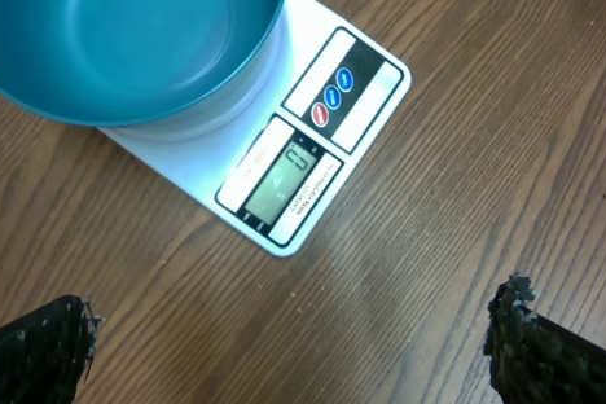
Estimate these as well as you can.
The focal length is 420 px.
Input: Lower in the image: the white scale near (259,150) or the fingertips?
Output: The fingertips
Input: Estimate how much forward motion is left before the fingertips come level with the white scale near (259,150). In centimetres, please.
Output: 17.4 centimetres
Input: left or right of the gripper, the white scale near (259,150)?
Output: Left
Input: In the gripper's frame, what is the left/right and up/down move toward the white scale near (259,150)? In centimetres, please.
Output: Left: 2.1 centimetres; down: 3.3 centimetres
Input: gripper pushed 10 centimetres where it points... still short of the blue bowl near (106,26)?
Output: Yes
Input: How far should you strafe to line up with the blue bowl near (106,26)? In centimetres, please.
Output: Left: 11.5 centimetres
